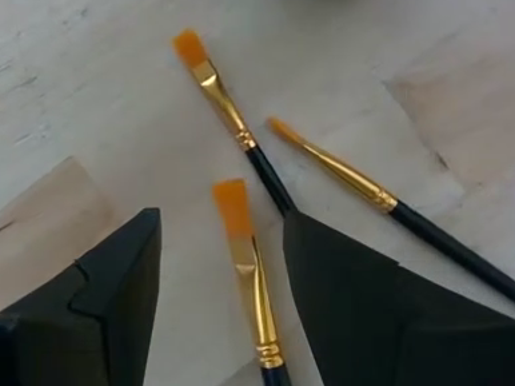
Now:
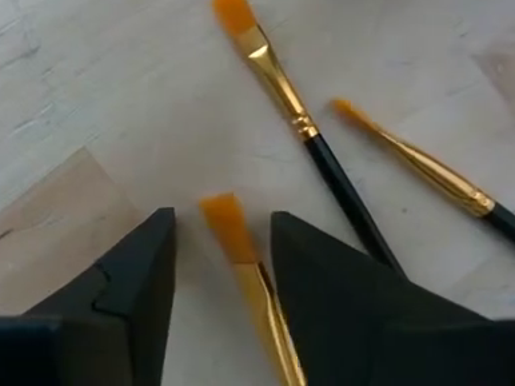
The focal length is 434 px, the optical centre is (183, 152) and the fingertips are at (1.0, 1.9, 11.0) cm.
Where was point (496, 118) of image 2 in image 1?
[403, 132]
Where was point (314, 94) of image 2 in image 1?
[254, 113]
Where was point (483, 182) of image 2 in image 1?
[389, 185]
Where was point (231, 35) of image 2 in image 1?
[188, 68]
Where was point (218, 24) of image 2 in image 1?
[177, 59]
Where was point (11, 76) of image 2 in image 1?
[14, 100]
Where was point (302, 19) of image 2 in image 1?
[243, 54]
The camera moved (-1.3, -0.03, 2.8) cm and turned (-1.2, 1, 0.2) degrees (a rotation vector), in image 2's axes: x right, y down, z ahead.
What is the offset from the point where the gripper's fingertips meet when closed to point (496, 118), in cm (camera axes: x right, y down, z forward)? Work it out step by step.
In image 1: (403, 132)
Lens distortion: small
Without the rotation = (403, 132) rotated by (1.2, -1, -0.2) degrees = (394, 122)
Disparity in x = 394 - 496 = -102 px
Pixels from centre = 394 - 183 = 211 px
Depth = (focal length * move right - pixels from centre * move ahead) / disparity = (434 * (-1.3) - 211 * 2.8) / (-102) = (-564.2 - 590.8) / (-102) = -1155 / (-102) = 11.3 cm
Right of the camera ~ 8.3 cm
Down from the camera ~ -0.9 cm
From the fingertips = (right, down, depth) - fingertips = (8.3, -0.9, 11.3) - (1.0, 1.9, 11.0) = (7.3, -2.8, 0.3) cm
If I closed now, would that point be between the fingertips? no
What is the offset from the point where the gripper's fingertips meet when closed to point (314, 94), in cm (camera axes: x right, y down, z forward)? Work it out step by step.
In image 1: (254, 113)
Lens distortion: small
Without the rotation = (254, 113) rotated by (1.2, -1, -0.2) degrees = (246, 104)
Disparity in x = 246 - 314 = -68 px
Pixels from centre = 246 - 183 = 63 px
Depth = (focal length * move right - pixels from centre * move ahead) / disparity = (434 * (-1.3) - 63 * 2.8) / (-68) = (-564.2 - 176.4) / (-68) = -740.6 / (-68) = 10.9 cm
Right of the camera = (x - centre x) * depth / focal length = (314 - 183) * 10.9 / 434 = 3.3 cm
Down from the camera = (y - centre y) * depth / focal length = (94 - 152) * 10.9 / 434 = -1.5 cm
From the fingertips = (right, down, depth) - fingertips = (3.3, -1.5, 10.9) - (1.0, 1.9, 11.0) = (2.3, -3.4, -0.1) cm
If I closed now, would that point be between the fingertips? no
